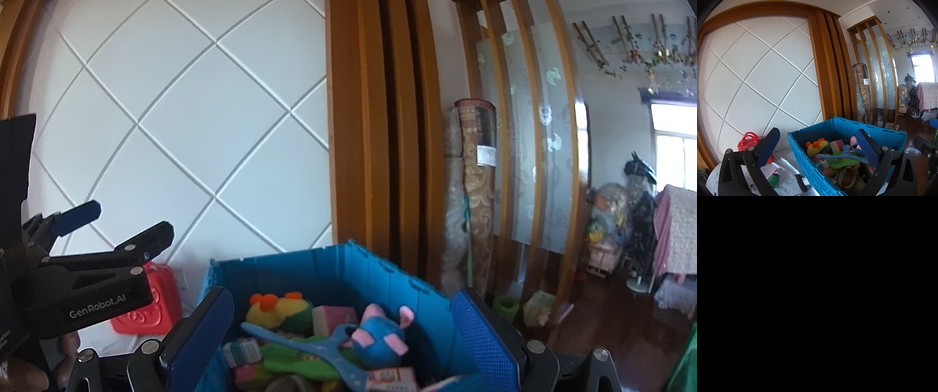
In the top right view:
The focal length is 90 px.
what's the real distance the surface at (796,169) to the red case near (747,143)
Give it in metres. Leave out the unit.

0.425

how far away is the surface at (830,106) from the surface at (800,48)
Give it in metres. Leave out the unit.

0.708

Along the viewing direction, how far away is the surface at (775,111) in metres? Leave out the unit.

0.786

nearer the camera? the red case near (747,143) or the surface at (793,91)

red case near (747,143)

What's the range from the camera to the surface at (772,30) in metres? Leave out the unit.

0.684

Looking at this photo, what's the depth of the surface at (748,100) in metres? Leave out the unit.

0.654

